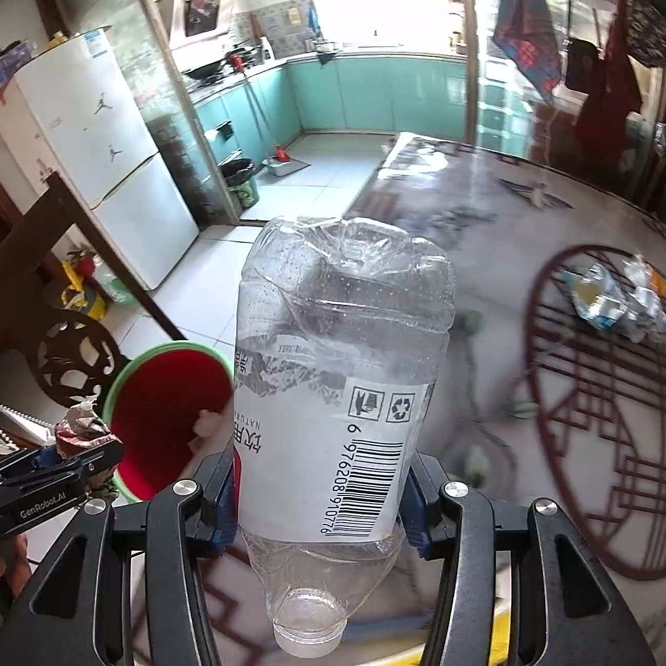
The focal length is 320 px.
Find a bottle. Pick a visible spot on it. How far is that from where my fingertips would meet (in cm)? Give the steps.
Where the fingertips would meet: pixel (319, 433), depth ~ 12.9 cm
Bottle: pixel (346, 308), depth ~ 7.6 cm
Ahead = object depth - fingertip depth = 7.6 - 12.9 = -5.3 cm
Right of the fingertips ~ 0.6 cm
Down from the fingertips ~ -4.6 cm
Distance = sqrt(ahead**2 + right**2 + down**2) = sqrt((-5.3)**2 + 0.6**2 + (-4.6)**2) = 7.0 cm
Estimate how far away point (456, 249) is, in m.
0.33
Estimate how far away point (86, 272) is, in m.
1.41
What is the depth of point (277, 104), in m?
1.92
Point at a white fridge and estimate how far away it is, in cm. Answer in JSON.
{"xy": [95, 119], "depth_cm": 85.0}
